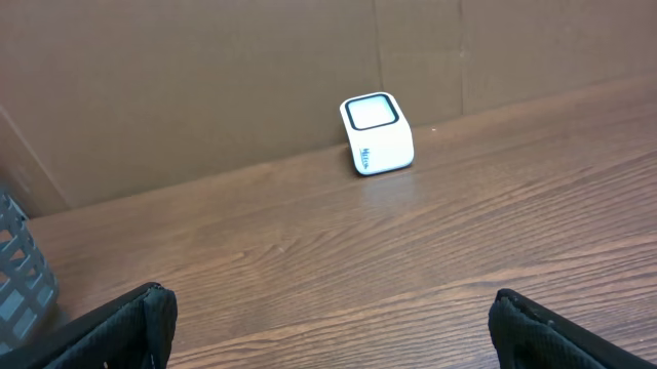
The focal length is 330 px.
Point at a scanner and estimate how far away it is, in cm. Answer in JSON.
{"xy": [377, 134], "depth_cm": 48.2}
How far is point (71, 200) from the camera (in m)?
0.669
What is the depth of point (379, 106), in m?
0.523
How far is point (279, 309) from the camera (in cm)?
31.6
